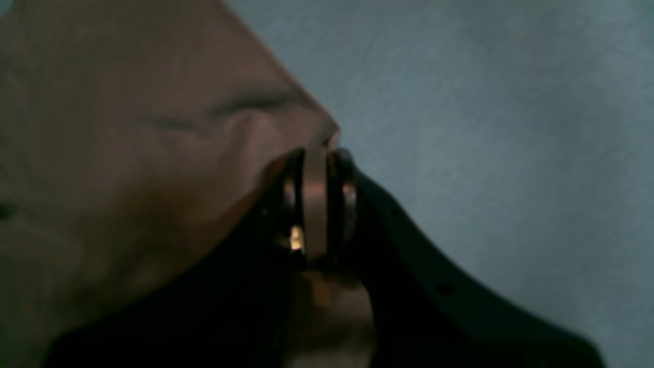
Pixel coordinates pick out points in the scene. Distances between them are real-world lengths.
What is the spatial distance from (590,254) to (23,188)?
0.806 feet

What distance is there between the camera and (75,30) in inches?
4.40

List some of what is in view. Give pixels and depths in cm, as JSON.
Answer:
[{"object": "T-shirt", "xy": [127, 128], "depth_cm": 11.9}]

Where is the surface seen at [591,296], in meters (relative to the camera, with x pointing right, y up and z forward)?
(0.098, -0.041, 0.102)

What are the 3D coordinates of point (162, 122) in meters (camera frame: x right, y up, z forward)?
(-0.069, 0.026, 0.116)

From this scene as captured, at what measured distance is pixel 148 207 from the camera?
0.128 meters

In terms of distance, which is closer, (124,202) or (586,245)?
(586,245)

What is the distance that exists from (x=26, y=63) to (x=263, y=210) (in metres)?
0.134

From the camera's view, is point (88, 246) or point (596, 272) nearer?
point (596, 272)

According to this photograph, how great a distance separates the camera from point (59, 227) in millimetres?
137

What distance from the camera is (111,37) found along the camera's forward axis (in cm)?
11.0

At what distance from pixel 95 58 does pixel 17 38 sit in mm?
38

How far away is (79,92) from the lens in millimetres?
119

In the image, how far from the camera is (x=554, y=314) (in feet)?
0.349

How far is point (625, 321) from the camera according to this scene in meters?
0.102

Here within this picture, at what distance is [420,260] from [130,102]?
4.98 inches

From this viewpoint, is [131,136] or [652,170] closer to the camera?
[652,170]

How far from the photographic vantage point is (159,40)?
10.7 cm
